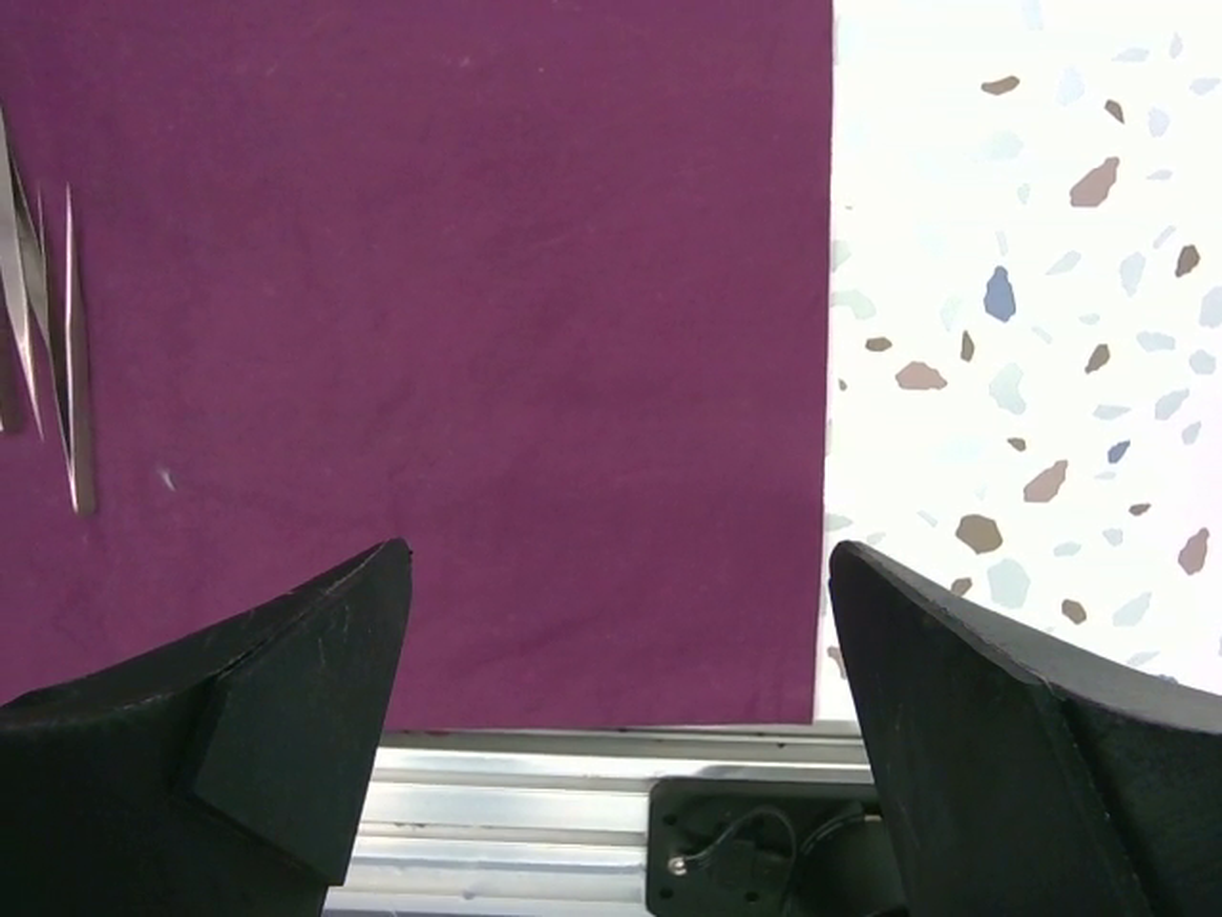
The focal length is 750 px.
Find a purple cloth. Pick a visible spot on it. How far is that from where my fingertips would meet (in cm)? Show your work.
Where the fingertips would meet: at (619, 561), depth: about 14.9 cm
Purple cloth: at (455, 276), depth: about 29.6 cm
Ahead = object depth - fingertip depth = 29.6 - 14.9 = 14.7 cm
Right of the fingertips: about -6.6 cm
Down from the fingertips: about -9.5 cm
Total distance = sqrt(ahead^2 + right^2 + down^2) = sqrt(14.7^2 + (-6.6)^2 + (-9.5)^2) = 18.7 cm
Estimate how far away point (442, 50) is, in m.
0.28
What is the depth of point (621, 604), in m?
0.33
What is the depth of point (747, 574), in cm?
32.3
